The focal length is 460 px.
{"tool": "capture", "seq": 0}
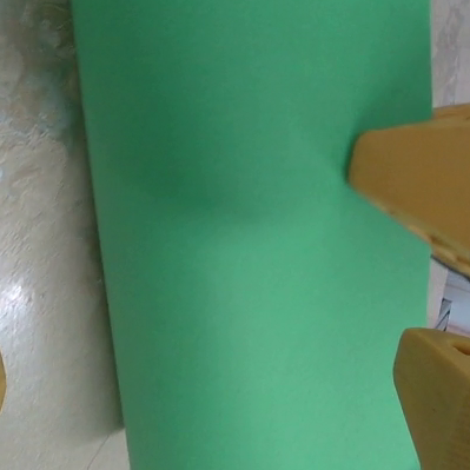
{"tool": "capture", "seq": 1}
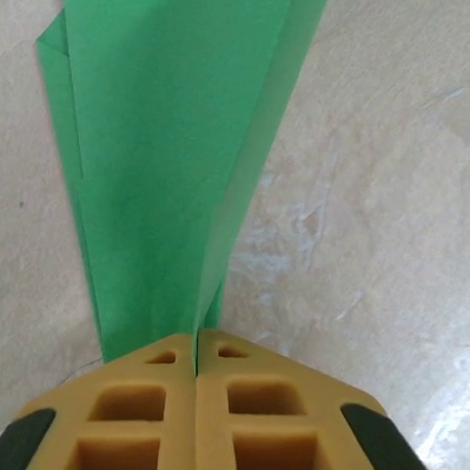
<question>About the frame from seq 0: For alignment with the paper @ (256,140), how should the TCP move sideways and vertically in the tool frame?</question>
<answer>1.4 cm right, then 3.3 cm up</answer>
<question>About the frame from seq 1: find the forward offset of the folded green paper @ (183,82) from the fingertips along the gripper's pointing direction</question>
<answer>4.4 cm</answer>
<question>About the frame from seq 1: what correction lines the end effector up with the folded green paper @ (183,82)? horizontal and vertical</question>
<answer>0.3 cm left, then 4.4 cm up</answer>
